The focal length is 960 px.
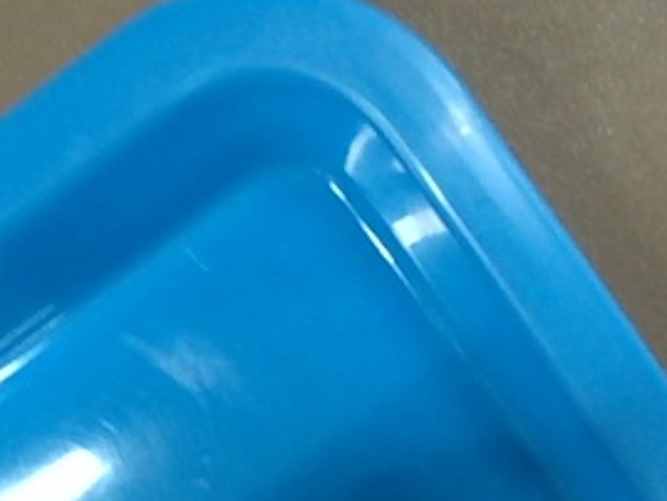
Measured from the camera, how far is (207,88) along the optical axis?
0.149 metres

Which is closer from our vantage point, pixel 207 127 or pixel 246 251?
pixel 207 127

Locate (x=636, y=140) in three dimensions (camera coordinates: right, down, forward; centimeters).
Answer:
(5.5, -2.0, 17.5)

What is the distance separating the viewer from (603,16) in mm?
176

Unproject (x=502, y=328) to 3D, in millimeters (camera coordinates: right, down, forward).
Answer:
(29, 13, 161)

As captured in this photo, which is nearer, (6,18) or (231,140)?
(231,140)

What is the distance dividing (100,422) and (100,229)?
39mm

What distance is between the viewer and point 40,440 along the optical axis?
0.592 feet

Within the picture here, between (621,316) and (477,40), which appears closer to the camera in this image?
(621,316)

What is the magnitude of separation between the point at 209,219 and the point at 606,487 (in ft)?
0.278

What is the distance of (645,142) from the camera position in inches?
6.86

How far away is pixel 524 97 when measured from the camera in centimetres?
17.7

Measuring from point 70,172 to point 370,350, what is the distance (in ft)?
0.196

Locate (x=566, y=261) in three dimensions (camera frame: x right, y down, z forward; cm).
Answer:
(3.6, 0.2, 14.6)

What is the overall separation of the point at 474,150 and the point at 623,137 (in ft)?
0.138

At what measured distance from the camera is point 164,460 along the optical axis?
17.8cm

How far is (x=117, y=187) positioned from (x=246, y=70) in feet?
0.093

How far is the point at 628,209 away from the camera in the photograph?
17.4 centimetres

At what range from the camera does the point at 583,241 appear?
17.5 cm

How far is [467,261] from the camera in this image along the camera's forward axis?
155 millimetres

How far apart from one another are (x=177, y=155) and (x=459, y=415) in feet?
0.220
